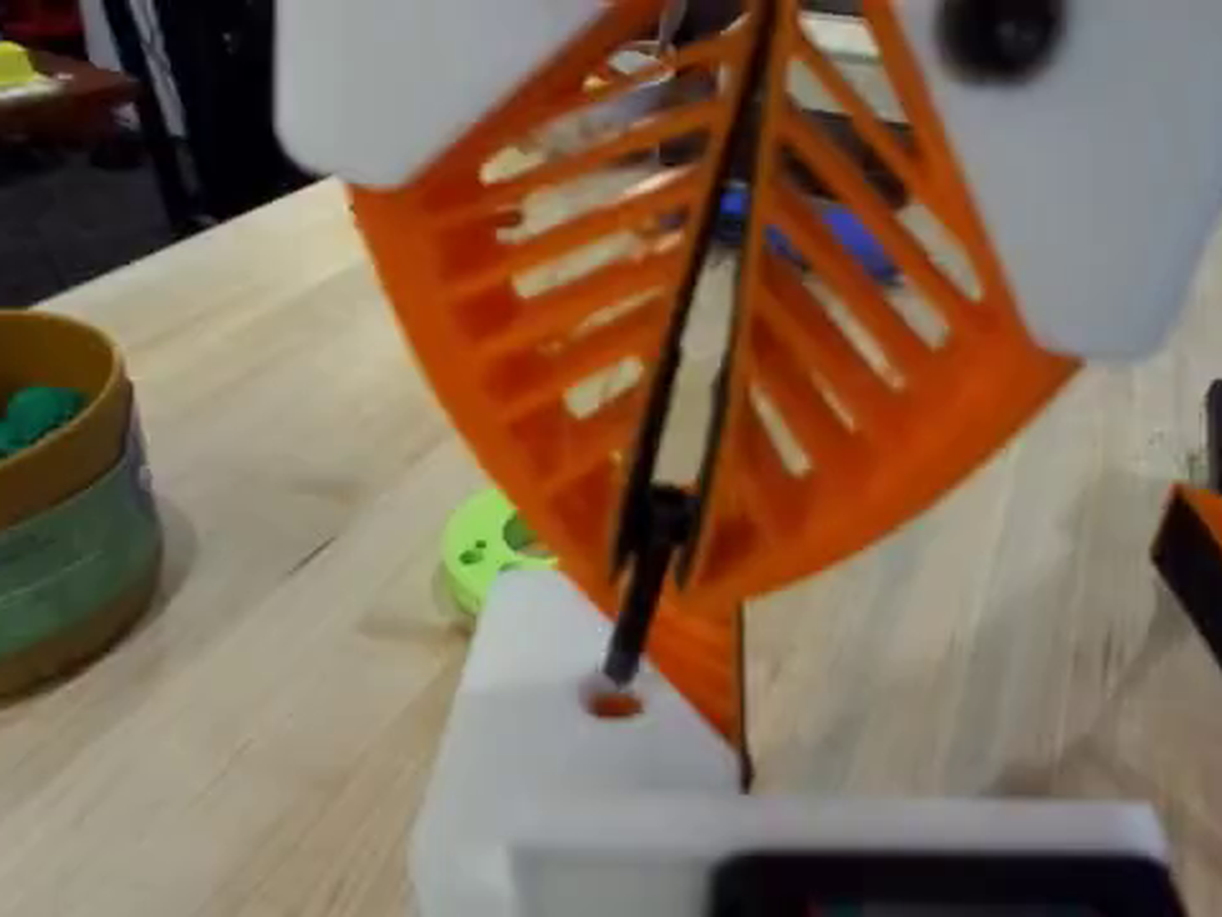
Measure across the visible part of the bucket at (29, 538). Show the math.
Physical size ≈ 14.8 cm
Opposite edges: (45, 314), (45, 683)
Size in the image = 683 − 314 = 369 px
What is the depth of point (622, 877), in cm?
10.3
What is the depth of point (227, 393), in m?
0.515
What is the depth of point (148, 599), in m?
0.380
